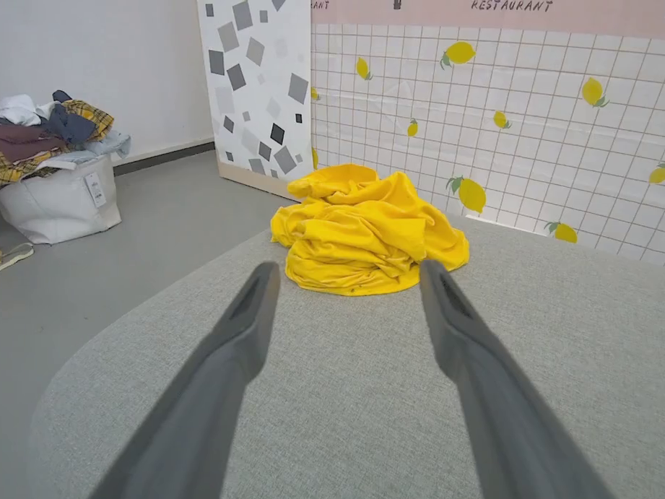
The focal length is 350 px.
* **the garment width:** 0.158 meters
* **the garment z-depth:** 0.339 meters
